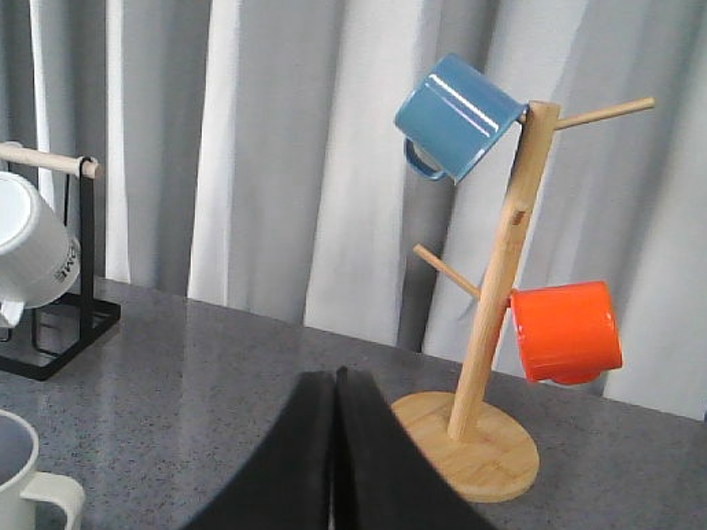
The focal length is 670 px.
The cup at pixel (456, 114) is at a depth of 47.2 cm.
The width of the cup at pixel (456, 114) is 8.6 cm.
